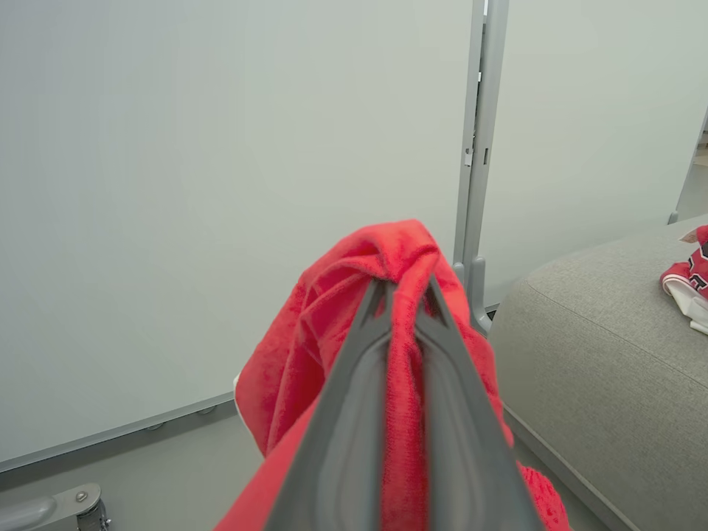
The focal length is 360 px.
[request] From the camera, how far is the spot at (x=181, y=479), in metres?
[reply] 0.634 metres
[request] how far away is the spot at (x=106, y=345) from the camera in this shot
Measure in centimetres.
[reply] 58.2 centimetres
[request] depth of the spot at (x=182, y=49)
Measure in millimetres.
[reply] 469 millimetres
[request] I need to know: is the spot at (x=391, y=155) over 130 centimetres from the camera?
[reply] nope
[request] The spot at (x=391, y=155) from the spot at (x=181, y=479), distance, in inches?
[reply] 26.1 inches
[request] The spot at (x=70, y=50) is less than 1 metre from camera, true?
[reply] yep
